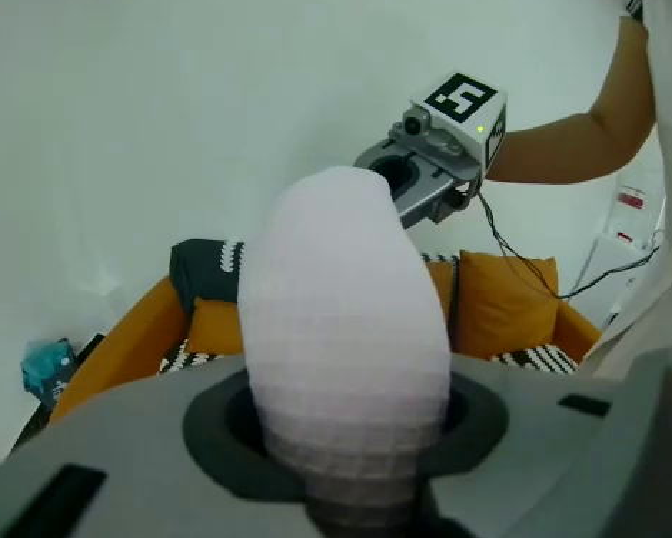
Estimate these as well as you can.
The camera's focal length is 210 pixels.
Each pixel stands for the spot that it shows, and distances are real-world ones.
How long would a straight line from point <313, 60> to point <369, 120> be? Reply in plain English.
As the crow flies, point <313, 60> to point <369, 120> is 248 mm.

How long would a straight line from point <275, 40> to point <288, 162> be? Reply in plain English.
As the crow flies, point <275, 40> to point <288, 162> is 382 mm.

How long would a straight line from point <418, 66> to point <230, 209> be? Reply in plain English.
As the crow flies, point <418, 66> to point <230, 209> is 764 mm.

How far is point <275, 40> from me, looking through this camera? Reply in plain English.
From the viewpoint of this photo, point <275, 40> is 406 mm away.

From the viewpoint of this shot, is point <313, 60> under 210 mm away?
nope

How far does point <288, 162> lie from the point of view of this shot? Reply in plain English.
The camera depth at point <288, 162> is 585 mm.

Quick one: depth of point <418, 66>? Reply in plain English.
Point <418, 66> appears at a camera distance of 467 mm.

Which object has the greater depth, point <230, 209> or point <369, 120>? Reply in plain English.
Of point <230, 209> and point <369, 120>, the one sitting further away is point <230, 209>.

